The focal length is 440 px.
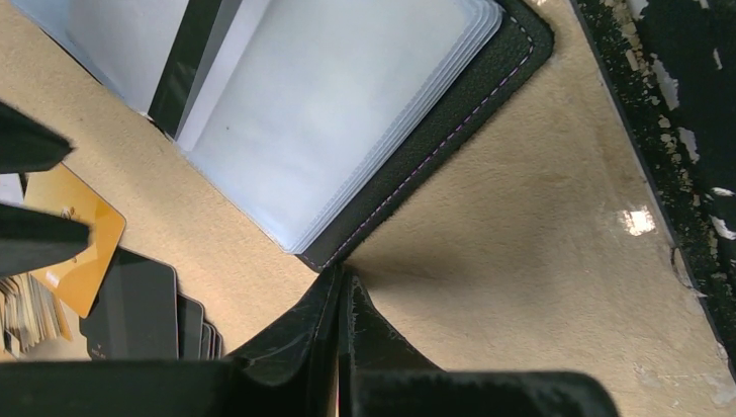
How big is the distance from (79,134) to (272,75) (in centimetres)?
11.4

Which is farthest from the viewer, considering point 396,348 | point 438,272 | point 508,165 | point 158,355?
point 158,355

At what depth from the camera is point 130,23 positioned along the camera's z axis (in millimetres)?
123

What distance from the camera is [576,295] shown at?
11.8 centimetres

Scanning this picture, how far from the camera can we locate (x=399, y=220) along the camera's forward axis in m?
0.130

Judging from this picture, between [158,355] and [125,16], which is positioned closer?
[125,16]

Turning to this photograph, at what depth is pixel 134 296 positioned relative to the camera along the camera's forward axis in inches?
8.40

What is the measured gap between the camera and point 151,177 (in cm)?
17.1

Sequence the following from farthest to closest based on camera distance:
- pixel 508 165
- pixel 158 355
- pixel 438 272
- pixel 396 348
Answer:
pixel 158 355 → pixel 438 272 → pixel 508 165 → pixel 396 348

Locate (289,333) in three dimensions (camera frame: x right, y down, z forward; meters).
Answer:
(-0.016, 0.025, 0.087)

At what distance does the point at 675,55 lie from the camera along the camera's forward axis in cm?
8.0

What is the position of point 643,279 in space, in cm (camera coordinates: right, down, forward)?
(6.9, 1.8, 10.8)

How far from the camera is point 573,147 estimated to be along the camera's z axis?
0.326ft

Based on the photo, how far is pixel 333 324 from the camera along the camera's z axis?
0.096 meters

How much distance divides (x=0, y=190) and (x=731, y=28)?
0.972 ft

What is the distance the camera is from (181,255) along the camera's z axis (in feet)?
0.620

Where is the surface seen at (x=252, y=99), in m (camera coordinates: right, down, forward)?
(-0.032, -0.030, 0.121)

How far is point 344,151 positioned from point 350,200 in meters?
0.016

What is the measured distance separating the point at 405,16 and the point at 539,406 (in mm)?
86

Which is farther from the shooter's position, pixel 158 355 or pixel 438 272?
pixel 158 355

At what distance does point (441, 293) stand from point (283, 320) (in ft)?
0.194

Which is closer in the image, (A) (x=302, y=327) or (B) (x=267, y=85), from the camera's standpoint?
(A) (x=302, y=327)

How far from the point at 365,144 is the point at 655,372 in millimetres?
102
